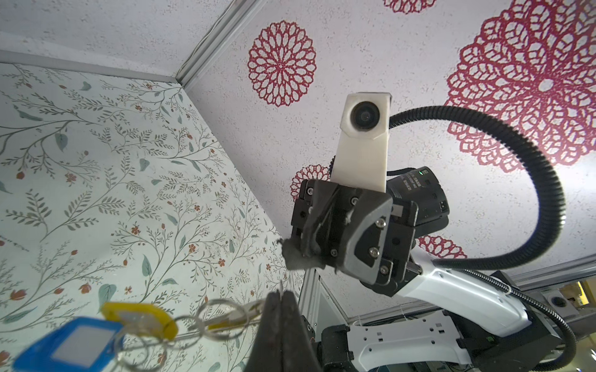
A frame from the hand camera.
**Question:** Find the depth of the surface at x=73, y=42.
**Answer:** The surface at x=73, y=42 sits about 0.398 m away.

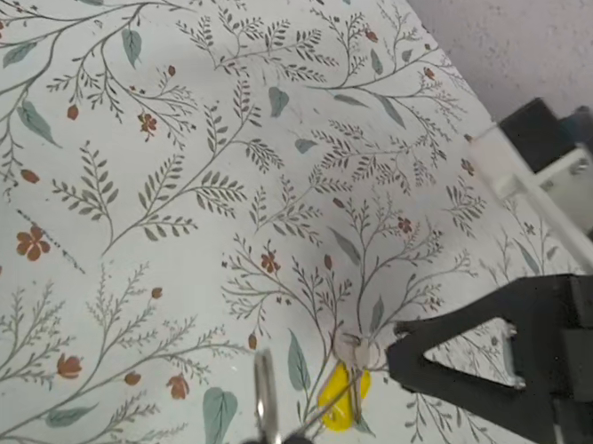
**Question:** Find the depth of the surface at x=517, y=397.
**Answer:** The surface at x=517, y=397 sits about 0.292 m away.

